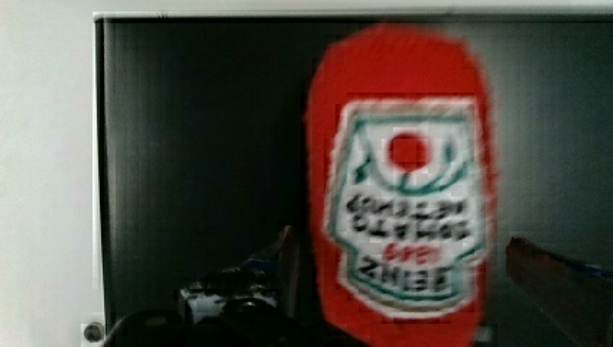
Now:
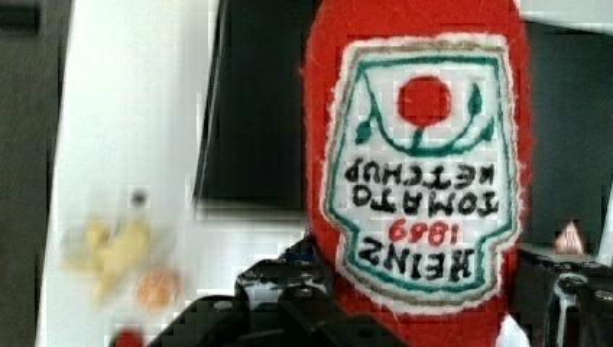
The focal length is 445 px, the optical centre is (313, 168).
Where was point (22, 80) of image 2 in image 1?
out of view
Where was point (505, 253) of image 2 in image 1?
moved
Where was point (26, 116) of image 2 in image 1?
out of view
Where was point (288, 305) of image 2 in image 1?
on the gripper
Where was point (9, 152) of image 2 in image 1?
out of view
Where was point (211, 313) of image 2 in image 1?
on the gripper
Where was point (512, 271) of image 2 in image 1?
on the gripper
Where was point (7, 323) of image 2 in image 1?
out of view
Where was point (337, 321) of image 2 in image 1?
on the gripper
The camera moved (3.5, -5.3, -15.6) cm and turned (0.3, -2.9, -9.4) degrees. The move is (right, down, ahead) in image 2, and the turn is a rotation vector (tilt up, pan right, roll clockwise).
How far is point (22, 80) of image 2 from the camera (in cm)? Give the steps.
Match in image 1: out of view, so can't triangulate
Depth by eye ≈ 131.5 cm
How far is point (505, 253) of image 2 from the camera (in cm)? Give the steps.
Match in image 1: it moved, so can't triangulate
Depth by eye ≈ 13.2 cm
